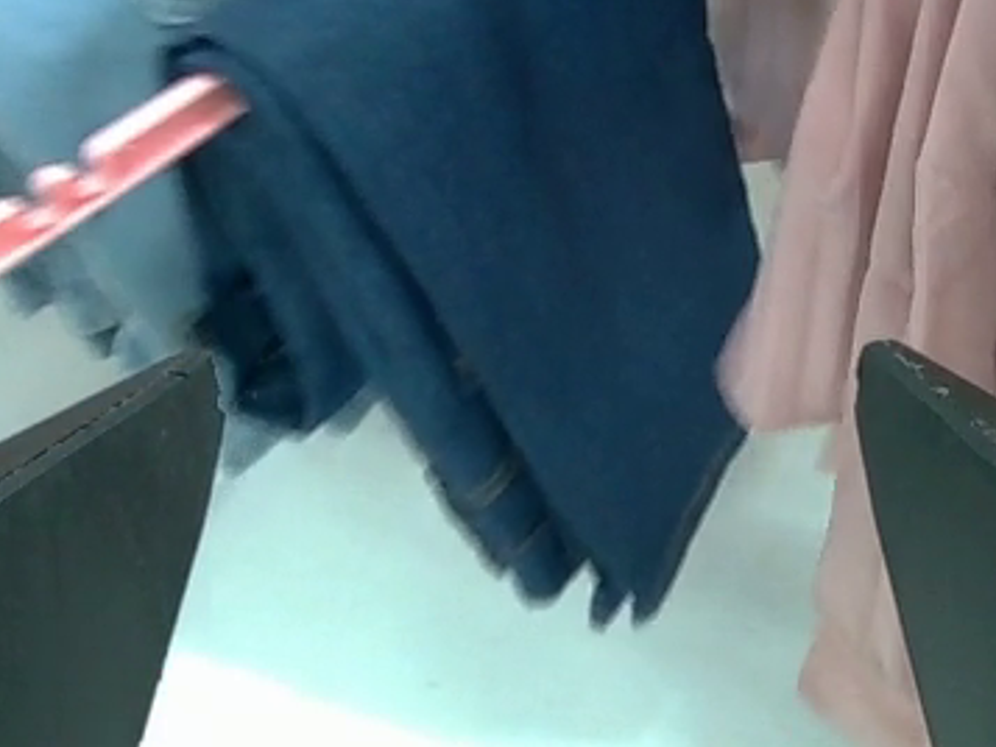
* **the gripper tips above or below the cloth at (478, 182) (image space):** below
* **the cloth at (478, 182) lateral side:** left
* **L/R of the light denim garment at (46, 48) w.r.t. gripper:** left
